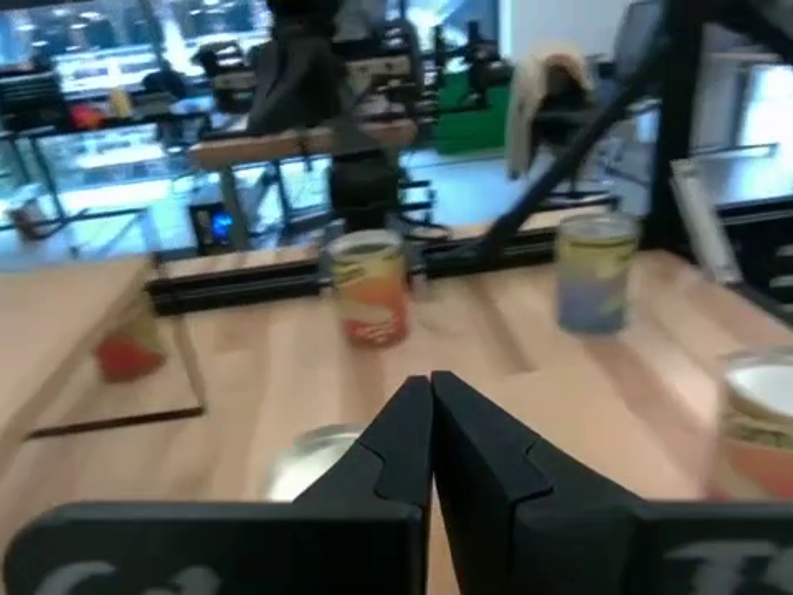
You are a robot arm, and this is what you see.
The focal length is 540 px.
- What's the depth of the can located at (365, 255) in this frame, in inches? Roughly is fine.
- 19 inches.
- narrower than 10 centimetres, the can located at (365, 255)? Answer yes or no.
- Yes.
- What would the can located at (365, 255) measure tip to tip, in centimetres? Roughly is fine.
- 11 centimetres.
